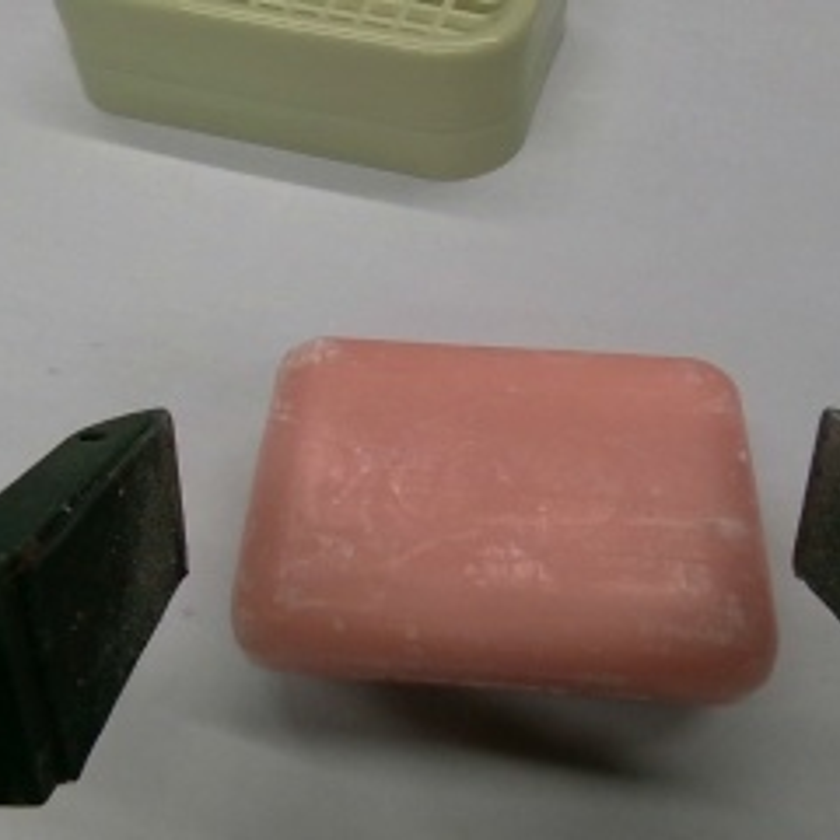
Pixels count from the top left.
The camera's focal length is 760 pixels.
how far is the pink soap from the camera along each axis (x right, y down, z forward)? give three numbers in centimeters. 1.1, 1.6, 10.6
